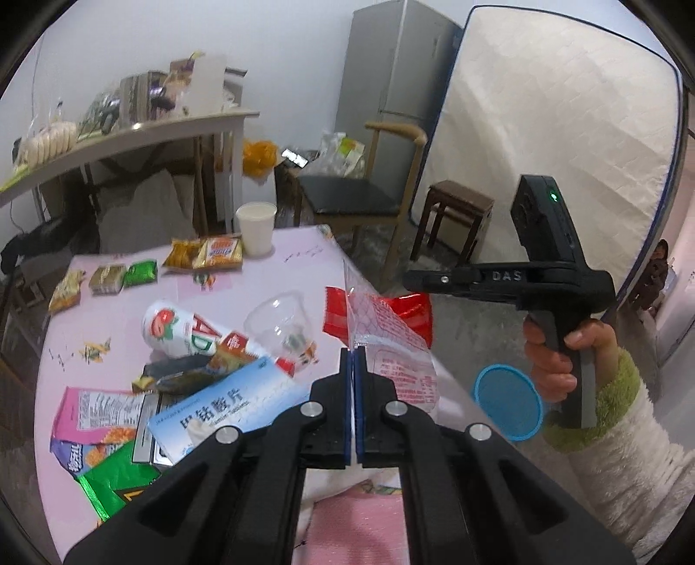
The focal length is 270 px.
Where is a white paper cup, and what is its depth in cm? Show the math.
Pixel: (256, 228)
Endpoints: (239, 230), (273, 230)
Size in pixels = 273 - 239 = 34 px
Physical size ≈ 6.1 cm
Distance = focal length · physical size / size in pixels = 270 · 6.1 / 34 = 48.4 cm
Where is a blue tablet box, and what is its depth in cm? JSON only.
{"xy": [226, 404], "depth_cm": 18.2}
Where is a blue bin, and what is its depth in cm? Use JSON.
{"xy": [508, 402], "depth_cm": 70.1}
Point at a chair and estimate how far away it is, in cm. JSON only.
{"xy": [348, 200], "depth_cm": 93.9}
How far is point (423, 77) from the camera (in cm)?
126.7
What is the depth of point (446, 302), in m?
1.246
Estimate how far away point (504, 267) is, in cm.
14.8
